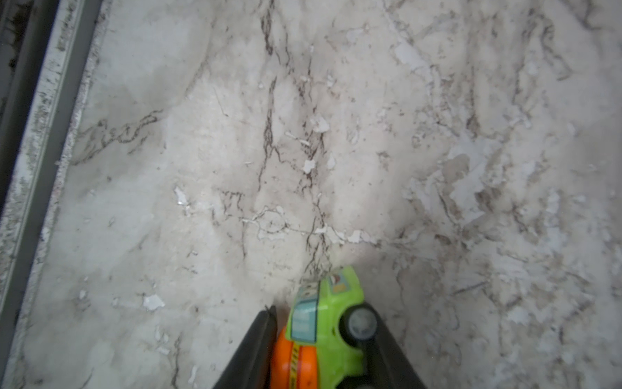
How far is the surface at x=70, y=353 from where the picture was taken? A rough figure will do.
Around 10 centimeters
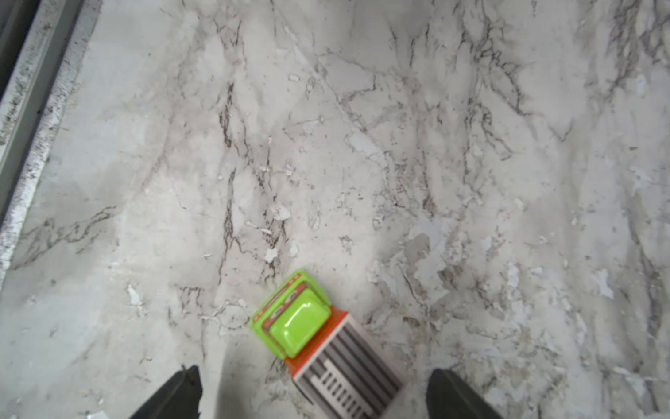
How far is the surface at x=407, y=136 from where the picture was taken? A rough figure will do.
Around 16 centimeters
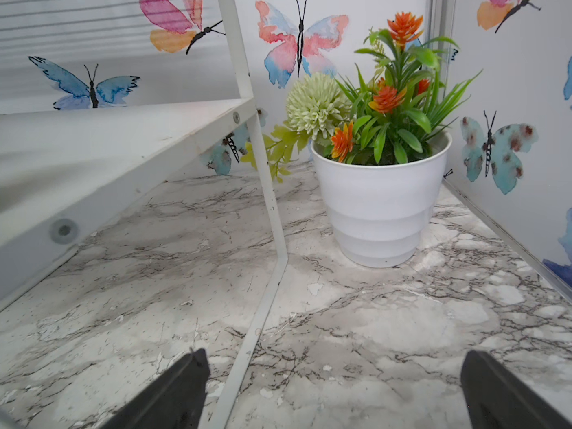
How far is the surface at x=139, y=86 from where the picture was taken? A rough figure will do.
Around 47 centimeters
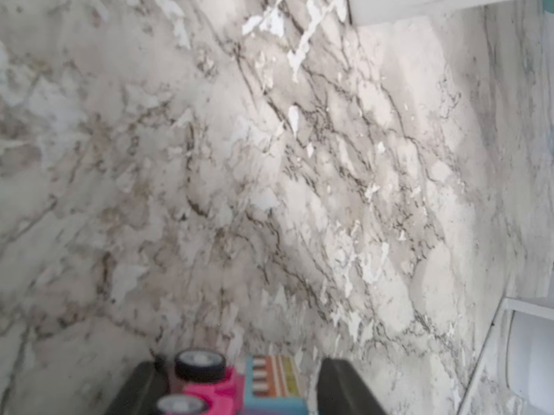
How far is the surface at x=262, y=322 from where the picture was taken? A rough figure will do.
Around 13 centimeters
